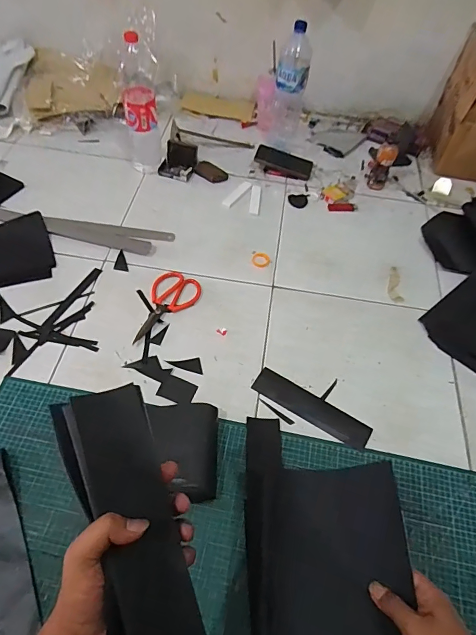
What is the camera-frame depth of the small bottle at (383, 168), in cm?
112.4
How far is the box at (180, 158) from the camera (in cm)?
113.6
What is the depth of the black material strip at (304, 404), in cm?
77.5
